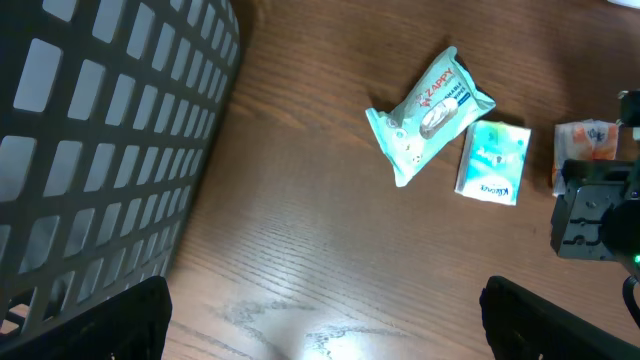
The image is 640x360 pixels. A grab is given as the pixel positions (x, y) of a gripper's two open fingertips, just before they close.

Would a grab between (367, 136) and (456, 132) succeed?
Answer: No

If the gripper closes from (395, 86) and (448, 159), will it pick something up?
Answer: Yes

